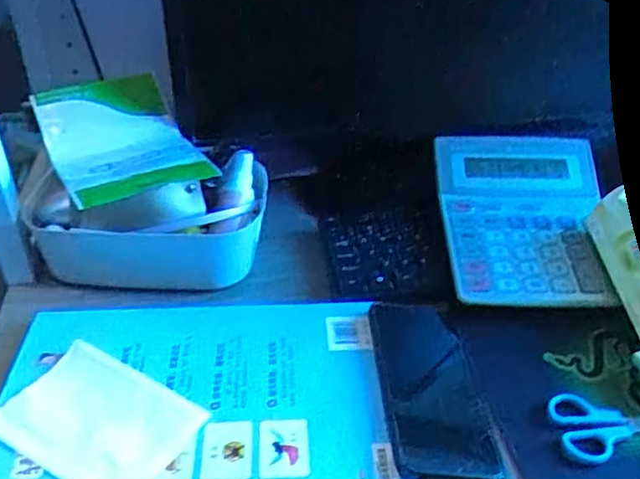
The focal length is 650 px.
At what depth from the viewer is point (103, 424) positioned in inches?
17.95

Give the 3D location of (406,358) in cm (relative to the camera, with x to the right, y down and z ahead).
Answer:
(6.9, 9.5, 51.5)

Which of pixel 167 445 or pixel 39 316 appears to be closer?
pixel 167 445

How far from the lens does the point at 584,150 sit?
26.77 inches

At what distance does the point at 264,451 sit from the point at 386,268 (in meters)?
0.22

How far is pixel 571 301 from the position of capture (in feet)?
1.83

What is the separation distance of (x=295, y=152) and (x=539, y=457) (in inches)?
15.59

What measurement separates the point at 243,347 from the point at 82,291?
17.6 centimetres

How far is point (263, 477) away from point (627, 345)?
0.32 m

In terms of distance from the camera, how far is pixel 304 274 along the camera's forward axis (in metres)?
0.60

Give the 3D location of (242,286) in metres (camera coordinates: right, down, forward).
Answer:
(-0.072, 0.044, 0.598)

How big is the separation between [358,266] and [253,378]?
0.16 m

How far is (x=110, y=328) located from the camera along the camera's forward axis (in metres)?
0.54

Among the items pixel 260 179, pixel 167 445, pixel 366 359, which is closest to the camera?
pixel 167 445

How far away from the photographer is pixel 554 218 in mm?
629

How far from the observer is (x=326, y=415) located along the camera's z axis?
469mm

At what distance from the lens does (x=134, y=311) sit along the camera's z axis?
1.817 ft

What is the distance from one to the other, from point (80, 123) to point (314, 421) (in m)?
0.34

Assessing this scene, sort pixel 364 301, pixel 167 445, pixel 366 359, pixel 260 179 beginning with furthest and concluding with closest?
pixel 260 179
pixel 364 301
pixel 366 359
pixel 167 445

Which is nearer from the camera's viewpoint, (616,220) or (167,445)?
(167,445)

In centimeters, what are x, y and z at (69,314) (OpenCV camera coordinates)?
(-21.2, 6.3, 54.5)

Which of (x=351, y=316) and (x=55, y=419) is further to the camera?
(x=351, y=316)

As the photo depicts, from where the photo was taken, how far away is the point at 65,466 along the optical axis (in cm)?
43.0
